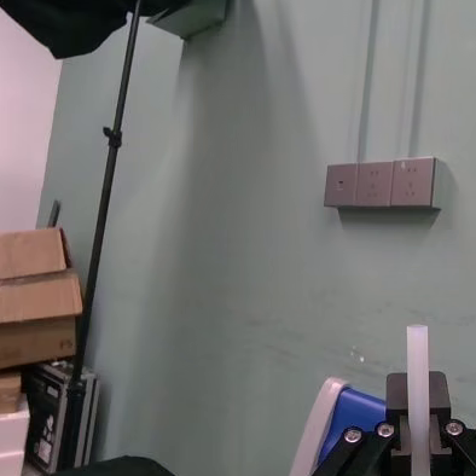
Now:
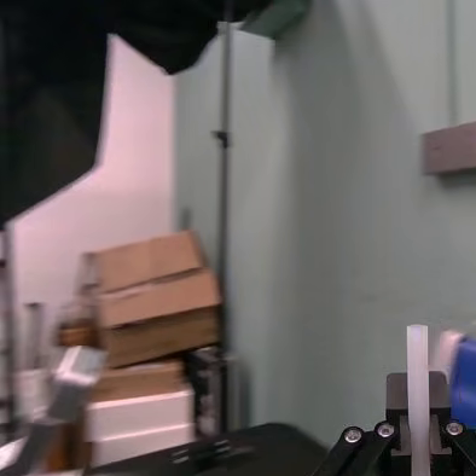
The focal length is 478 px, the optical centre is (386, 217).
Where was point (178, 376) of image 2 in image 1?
[14, 394]
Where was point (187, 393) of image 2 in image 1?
[25, 414]
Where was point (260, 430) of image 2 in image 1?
[114, 464]
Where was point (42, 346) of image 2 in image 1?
out of view
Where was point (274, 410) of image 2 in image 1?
[132, 440]
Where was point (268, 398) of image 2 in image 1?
[126, 426]
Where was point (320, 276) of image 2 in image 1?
[204, 295]
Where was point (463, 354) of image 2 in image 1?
[344, 403]
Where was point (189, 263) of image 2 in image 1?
[52, 265]
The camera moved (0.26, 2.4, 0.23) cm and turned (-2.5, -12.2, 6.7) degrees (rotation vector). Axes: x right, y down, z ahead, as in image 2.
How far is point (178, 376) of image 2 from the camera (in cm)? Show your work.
Match in image 1: (14, 394)
Lens distortion: too large to triangulate
Estimated depth ≈ 165.7 cm
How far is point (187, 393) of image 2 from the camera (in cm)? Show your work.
Match in image 1: (25, 414)
Lens distortion: too large to triangulate
Estimated depth ≈ 162.3 cm
